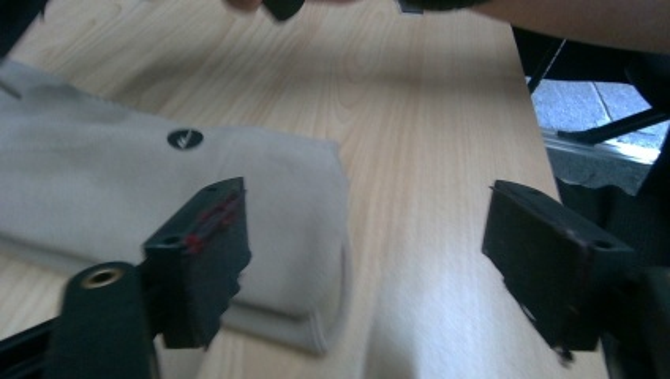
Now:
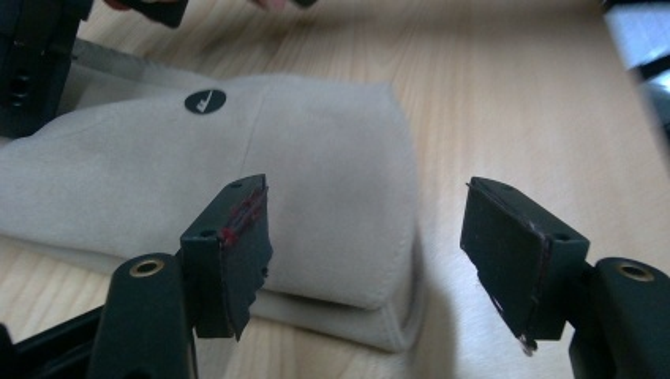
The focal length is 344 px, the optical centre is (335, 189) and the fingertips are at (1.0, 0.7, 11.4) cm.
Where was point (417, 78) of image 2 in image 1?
[370, 134]
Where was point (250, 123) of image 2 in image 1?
[221, 162]
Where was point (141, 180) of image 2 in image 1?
[124, 199]
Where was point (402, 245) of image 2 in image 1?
[329, 267]
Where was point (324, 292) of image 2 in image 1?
[262, 300]
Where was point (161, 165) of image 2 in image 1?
[143, 188]
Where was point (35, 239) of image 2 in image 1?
[14, 236]
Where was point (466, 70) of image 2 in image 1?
[412, 129]
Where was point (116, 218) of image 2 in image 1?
[98, 228]
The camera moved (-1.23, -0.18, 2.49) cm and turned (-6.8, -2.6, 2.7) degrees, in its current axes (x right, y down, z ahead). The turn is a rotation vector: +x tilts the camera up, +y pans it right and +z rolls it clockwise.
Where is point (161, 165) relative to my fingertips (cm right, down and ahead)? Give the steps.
In image 1: (143, 188)
Lens distortion: small
Without the rotation = (143, 188) rotated by (6.8, 2.6, -2.7) degrees = (161, 156)
Parallax in y = 156 - 165 = -9 px, too small to triangulate
Depth by eye ≈ 12.1 cm
Right of the camera = (x - centre x) · depth / focal length = (161 - 335) · 12.1 / 344 = -6.1 cm
Down from the camera = (y - centre y) · depth / focal length = (165 - 189) · 12.1 / 344 = -0.8 cm
Offset = (right, down, depth) - fingertips = (-6.1, -0.8, 12.1) - (1.0, 0.7, 11.4) = (-7.1, -1.5, 0.7) cm
If I closed now, would that point be between the fingertips? no
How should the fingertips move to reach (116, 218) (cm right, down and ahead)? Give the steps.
In image 1: (98, 228)
Lens distortion: small, but there's too little parallax to triangulate reliably
Depth by eye ≈ 10.8 cm
Right of the camera = (x - centre x) · depth / focal length = (116 - 335) · 10.8 / 344 = -6.9 cm
Down from the camera = (y - centre y) · depth / focal length = (218 - 189) · 10.8 / 344 = 0.9 cm
Offset = (right, down, depth) - fingertips = (-6.9, 0.9, 10.8) - (1.0, 0.7, 11.4) = (-7.9, 0.2, -0.6) cm
If I closed now, would that point be between the fingertips? no
